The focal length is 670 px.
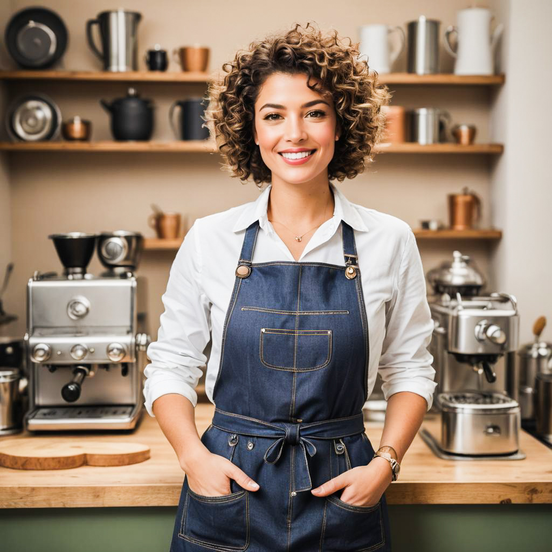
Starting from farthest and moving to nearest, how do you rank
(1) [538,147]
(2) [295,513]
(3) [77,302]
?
(1) [538,147]
(3) [77,302]
(2) [295,513]

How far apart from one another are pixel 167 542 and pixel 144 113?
1639 mm

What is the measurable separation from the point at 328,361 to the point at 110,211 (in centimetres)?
180

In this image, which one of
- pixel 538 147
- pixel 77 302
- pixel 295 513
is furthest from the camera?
pixel 538 147

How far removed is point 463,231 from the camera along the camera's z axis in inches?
107

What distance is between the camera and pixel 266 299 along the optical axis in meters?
1.36

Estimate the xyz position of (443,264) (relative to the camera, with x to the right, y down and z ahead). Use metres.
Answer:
(0.59, -0.04, 2.39)

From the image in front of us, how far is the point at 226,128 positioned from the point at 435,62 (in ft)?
4.89

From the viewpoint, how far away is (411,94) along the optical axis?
9.40ft

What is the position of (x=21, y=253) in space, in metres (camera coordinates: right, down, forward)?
(-1.08, -0.10, 2.86)

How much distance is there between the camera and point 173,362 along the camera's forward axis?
1.42 meters

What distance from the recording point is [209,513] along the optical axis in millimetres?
1331

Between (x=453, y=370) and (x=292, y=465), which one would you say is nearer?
(x=292, y=465)

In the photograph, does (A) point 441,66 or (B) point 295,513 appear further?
(A) point 441,66

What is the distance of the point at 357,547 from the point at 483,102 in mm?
2124

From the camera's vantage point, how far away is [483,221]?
9.39 ft

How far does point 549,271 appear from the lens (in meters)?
2.61

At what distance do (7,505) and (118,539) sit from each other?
275 millimetres

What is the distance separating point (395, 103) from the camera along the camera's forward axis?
2.88 metres

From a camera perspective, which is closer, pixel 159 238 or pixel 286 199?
pixel 286 199

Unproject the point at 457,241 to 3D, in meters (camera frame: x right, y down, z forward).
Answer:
(0.78, -0.15, 2.89)

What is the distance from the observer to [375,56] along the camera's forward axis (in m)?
2.61

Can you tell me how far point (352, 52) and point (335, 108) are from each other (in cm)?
13
